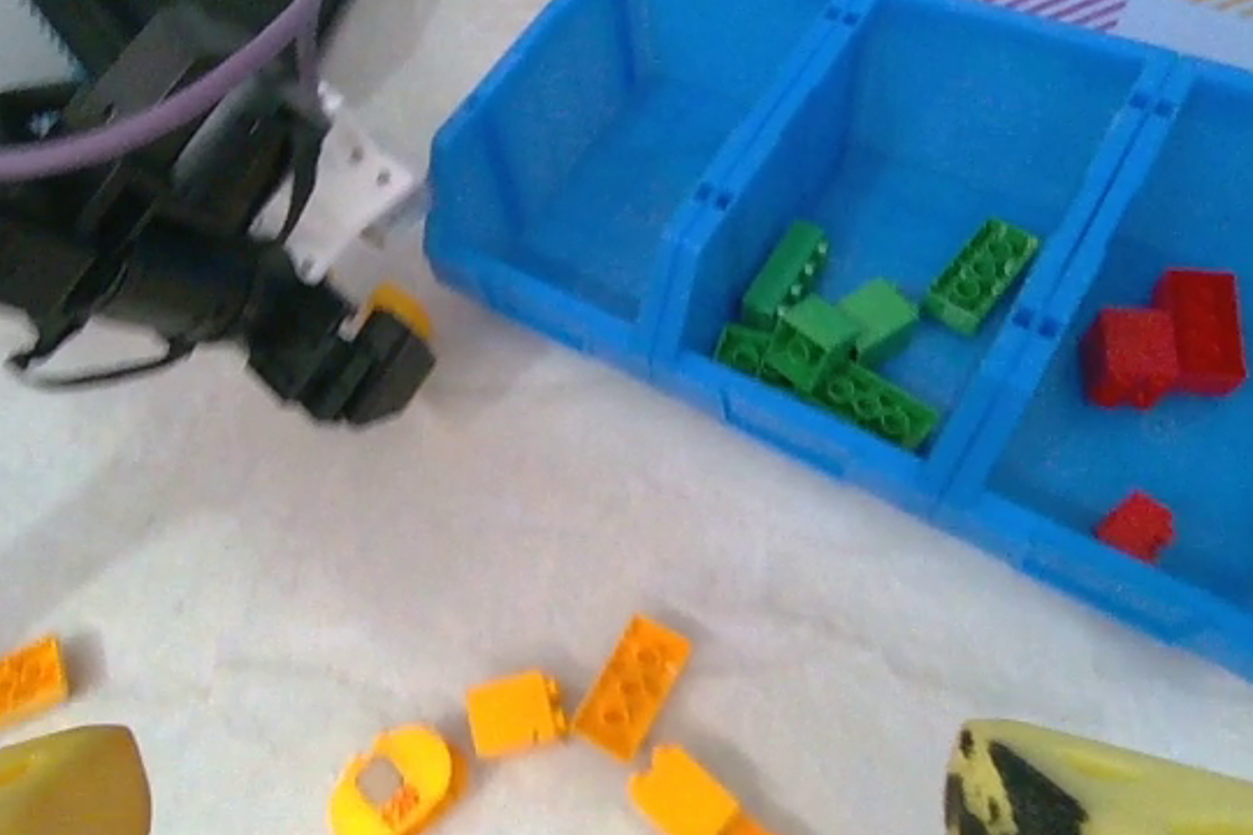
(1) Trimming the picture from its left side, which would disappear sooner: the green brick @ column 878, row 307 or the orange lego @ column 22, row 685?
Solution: the orange lego
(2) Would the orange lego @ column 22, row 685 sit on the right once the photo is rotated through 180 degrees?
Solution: yes
